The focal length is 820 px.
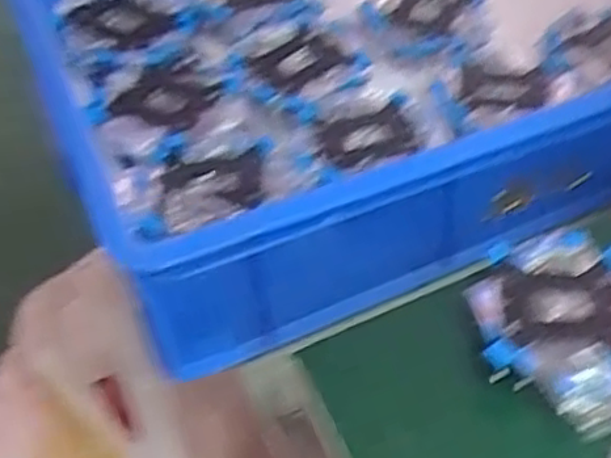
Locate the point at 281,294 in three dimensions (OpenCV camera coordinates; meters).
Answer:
(-0.016, 0.045, 0.581)

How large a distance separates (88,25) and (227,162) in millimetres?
204

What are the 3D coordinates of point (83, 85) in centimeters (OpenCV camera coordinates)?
(-17.1, -11.2, 66.6)

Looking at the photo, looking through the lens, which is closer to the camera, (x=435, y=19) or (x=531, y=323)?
(x=531, y=323)

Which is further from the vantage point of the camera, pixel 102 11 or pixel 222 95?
pixel 102 11

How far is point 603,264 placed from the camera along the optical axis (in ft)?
1.62

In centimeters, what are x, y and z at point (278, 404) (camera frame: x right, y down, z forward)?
(-1.7, 12.0, 58.2)

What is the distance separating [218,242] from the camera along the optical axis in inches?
19.55

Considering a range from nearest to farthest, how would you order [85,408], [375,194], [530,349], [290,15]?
[530,349], [375,194], [290,15], [85,408]

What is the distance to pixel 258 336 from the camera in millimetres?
607

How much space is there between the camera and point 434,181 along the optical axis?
552 mm

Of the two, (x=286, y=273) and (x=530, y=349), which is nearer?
(x=530, y=349)

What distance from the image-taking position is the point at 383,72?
65.6 centimetres

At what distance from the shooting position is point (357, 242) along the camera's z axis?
0.57 meters

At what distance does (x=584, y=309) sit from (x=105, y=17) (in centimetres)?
45.8

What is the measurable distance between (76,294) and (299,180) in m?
0.38

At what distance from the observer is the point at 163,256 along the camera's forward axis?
48.7 cm

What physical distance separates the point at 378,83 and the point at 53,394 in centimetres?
49.6

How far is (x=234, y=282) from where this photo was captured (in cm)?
54.3

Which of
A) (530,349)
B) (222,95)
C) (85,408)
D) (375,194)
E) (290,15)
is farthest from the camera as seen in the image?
(85,408)

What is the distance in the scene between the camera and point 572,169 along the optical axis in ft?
2.09

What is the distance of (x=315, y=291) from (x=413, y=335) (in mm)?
121

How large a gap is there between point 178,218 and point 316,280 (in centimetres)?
10.7
